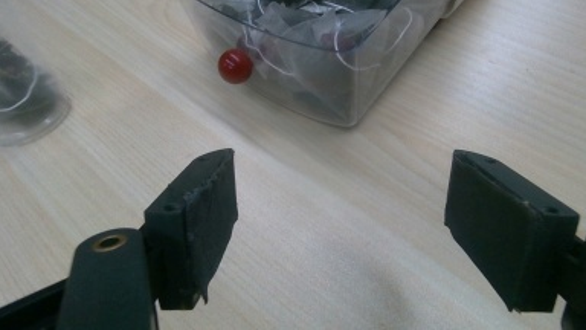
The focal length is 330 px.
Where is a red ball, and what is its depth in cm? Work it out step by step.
Position in the image: (235, 66)
Endpoints: (235, 48), (235, 83)
Apparent span = 83 − 48 = 35 px
Actual span ≈ 1.7 cm
Depth = focal length × actual span ÷ apparent span = 330 × 1.7 ÷ 35 = 16.0 cm
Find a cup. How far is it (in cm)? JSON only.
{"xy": [19, 101], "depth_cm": 16.9}
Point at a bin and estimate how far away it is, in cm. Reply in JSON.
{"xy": [336, 75], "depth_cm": 14.3}
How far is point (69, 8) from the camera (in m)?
0.26
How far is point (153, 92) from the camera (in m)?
0.20
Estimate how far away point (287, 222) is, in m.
0.15
